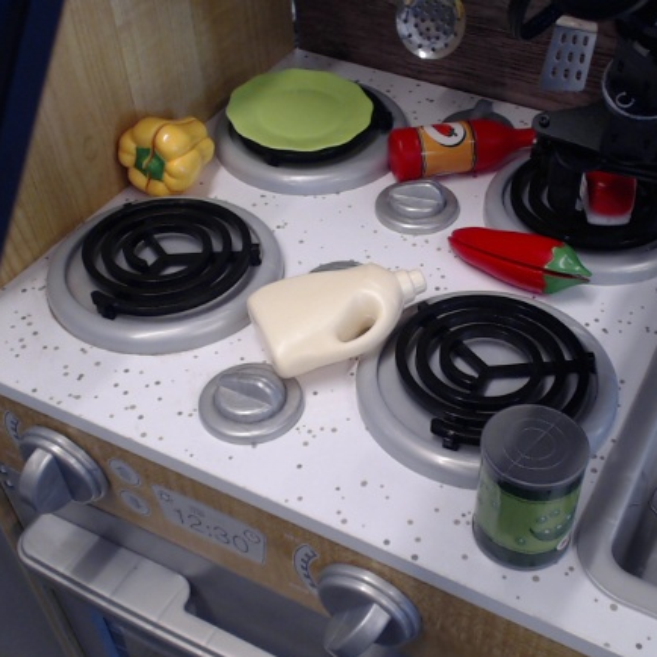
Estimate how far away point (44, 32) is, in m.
0.150
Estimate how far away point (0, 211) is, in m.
0.159
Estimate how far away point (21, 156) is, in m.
0.157
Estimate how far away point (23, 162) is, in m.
0.158
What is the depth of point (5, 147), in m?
0.154
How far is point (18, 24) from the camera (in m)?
0.146
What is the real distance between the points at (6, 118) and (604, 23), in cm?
22.5
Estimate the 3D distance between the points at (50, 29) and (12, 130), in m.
0.018
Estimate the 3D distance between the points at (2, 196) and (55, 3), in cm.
3.3
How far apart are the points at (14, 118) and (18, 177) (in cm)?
1.1
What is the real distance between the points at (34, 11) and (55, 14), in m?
0.004
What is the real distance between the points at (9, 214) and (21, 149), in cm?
1.2
